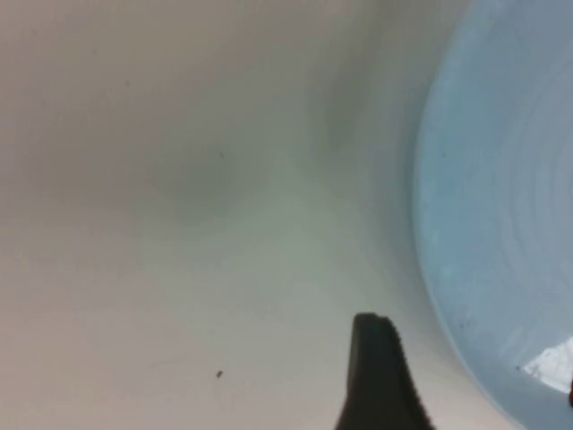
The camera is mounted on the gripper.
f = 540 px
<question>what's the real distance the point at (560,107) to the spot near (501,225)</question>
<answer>Roughly 1.5 inches.</answer>
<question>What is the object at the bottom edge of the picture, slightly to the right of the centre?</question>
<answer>A dark gripper finger</answer>
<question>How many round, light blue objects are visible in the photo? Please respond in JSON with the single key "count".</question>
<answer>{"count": 1}</answer>
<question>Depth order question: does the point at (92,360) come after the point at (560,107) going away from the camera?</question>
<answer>No.</answer>
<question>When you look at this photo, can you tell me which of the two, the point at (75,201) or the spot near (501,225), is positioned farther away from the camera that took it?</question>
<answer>The spot near (501,225).</answer>
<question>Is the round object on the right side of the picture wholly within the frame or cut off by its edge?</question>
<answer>The round object is cut off by the right edge of the frame.</answer>
